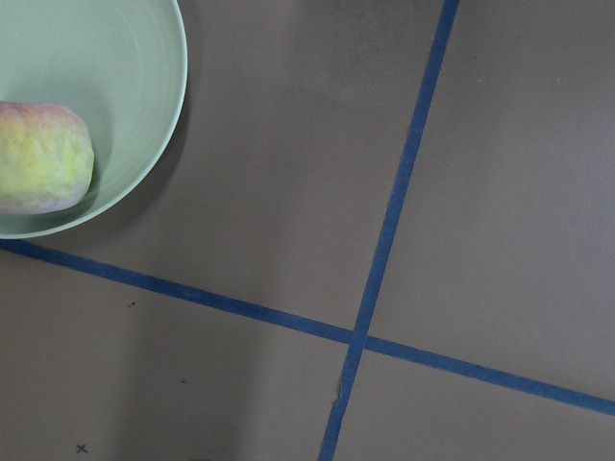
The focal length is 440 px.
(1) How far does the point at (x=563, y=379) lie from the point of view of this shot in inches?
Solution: 12 in
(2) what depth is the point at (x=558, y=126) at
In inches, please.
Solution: 13 in
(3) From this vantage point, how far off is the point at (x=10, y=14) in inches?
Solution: 12 in
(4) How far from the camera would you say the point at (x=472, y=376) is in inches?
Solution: 12 in
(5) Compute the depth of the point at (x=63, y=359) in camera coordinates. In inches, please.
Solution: 12 in
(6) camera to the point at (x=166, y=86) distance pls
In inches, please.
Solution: 12 in
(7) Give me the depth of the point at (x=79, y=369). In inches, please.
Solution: 12 in
